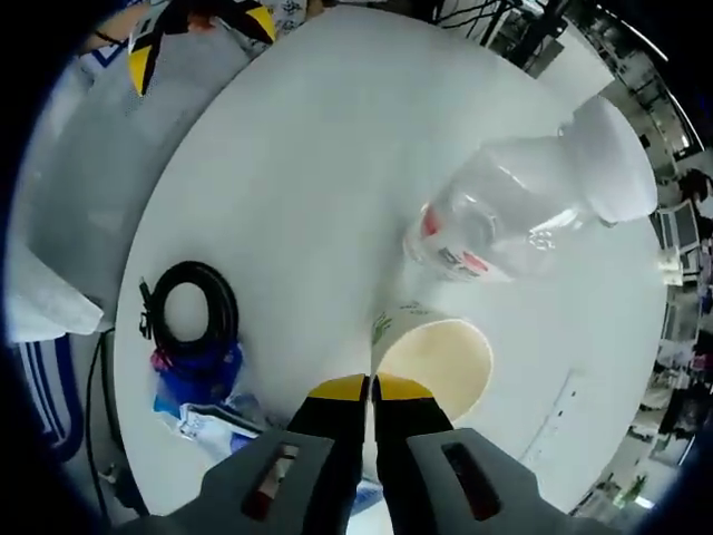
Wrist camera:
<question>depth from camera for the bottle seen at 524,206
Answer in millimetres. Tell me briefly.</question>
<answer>That's 61 millimeters.</answer>
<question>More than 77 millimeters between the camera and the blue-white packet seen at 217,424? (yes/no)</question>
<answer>Yes.</answer>
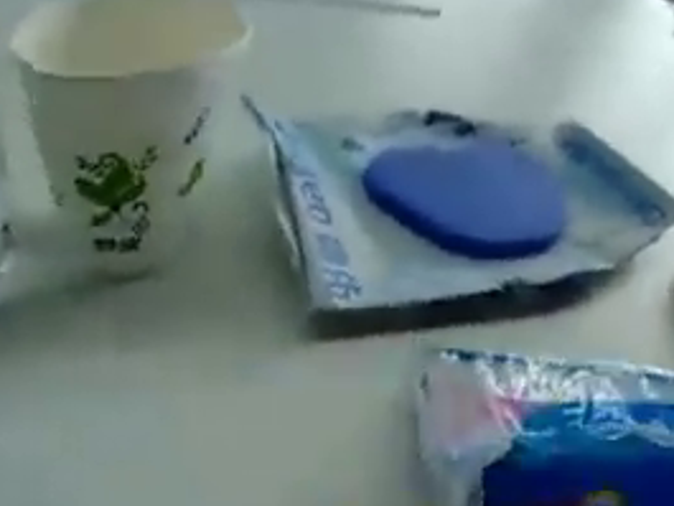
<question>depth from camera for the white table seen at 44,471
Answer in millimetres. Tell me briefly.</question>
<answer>That's 130 millimeters.</answer>
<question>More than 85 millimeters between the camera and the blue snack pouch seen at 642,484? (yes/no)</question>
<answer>Yes.</answer>
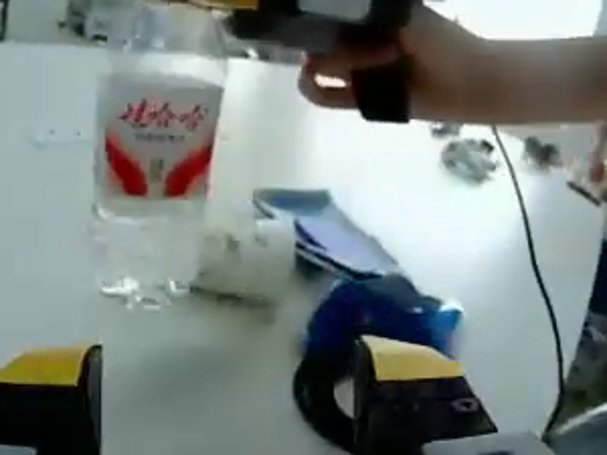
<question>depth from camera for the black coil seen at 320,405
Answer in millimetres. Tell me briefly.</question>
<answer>That's 268 millimeters.</answer>
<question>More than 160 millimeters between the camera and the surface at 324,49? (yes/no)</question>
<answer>Yes.</answer>
